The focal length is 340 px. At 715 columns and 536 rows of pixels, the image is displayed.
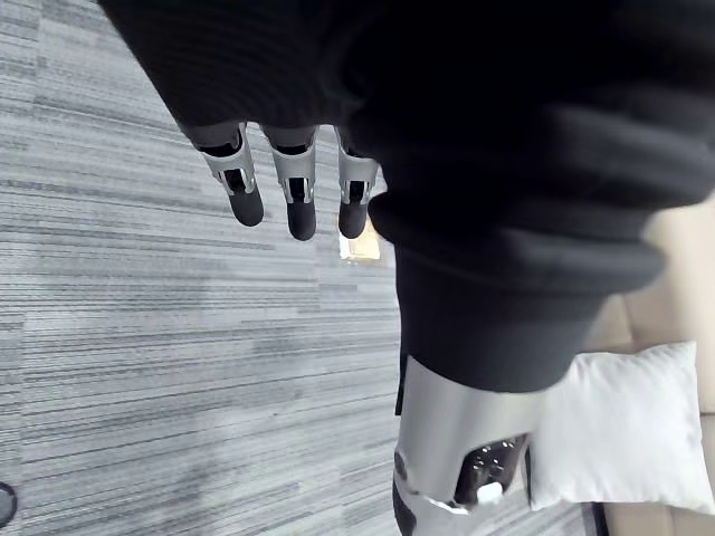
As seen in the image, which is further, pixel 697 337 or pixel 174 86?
pixel 697 337

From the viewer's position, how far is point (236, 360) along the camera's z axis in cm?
56.1

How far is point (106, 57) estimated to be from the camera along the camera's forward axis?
20.49 inches

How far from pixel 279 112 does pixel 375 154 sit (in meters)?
0.03

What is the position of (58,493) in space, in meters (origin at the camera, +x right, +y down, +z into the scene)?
(-0.384, 0.268, 0.419)

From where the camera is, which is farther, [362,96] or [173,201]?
[173,201]

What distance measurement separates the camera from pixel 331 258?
2.265ft

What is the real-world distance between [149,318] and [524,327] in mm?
567

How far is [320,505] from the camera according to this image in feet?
1.96

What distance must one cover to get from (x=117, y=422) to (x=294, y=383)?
0.26 meters

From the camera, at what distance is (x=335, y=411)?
643mm

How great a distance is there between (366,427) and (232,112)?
26.75 inches

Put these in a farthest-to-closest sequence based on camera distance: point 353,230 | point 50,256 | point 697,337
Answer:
point 697,337 > point 50,256 > point 353,230

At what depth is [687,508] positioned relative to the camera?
2.843 ft

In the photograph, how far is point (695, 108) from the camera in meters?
0.05

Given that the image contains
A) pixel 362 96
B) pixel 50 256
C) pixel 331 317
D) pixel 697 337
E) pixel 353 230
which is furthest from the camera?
pixel 697 337

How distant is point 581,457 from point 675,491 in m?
0.22

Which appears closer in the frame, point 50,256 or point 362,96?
point 362,96

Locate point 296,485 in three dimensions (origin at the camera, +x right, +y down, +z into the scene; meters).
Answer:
(-0.119, 0.354, 0.581)

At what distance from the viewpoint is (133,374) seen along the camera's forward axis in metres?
0.48

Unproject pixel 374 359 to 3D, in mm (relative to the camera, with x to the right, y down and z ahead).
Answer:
(18, 169, 709)

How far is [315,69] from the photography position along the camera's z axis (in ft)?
0.21

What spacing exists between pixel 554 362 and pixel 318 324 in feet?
1.98
